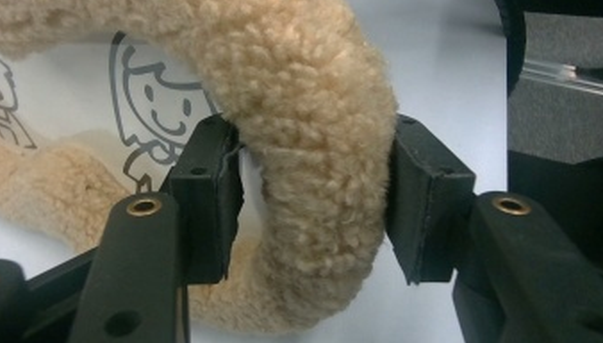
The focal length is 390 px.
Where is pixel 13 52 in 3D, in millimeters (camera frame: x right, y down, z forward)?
(-92, -38, 117)

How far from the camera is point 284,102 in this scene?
3.31 inches

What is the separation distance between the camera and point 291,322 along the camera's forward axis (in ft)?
0.357

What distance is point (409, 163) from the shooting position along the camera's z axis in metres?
0.087

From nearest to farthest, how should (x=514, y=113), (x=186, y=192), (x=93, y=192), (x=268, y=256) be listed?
(x=186, y=192), (x=268, y=256), (x=93, y=192), (x=514, y=113)

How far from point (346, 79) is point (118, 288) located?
0.060 m

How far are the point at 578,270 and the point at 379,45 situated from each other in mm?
206

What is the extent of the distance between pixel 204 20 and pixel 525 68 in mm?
1412

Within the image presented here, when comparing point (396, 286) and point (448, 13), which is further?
point (448, 13)

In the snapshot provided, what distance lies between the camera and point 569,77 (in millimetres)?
1230

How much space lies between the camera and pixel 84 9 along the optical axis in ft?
0.311

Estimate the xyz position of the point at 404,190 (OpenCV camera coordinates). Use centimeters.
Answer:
(2.3, 0.4, 9.0)

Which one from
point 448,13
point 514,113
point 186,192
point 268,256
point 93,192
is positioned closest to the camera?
point 186,192

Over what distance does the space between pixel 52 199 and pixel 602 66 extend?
5.118 feet

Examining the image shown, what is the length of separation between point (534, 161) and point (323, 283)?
13.08 inches

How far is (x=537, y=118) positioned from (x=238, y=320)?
1239mm

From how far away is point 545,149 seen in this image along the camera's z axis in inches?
41.96

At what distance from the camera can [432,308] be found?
153mm

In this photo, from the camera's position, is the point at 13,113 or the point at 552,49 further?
the point at 552,49

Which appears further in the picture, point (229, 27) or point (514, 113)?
point (514, 113)

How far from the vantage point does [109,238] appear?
66 mm

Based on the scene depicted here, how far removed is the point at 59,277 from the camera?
0.067 m

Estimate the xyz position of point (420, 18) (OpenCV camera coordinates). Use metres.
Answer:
(0.080, -0.103, 0.262)
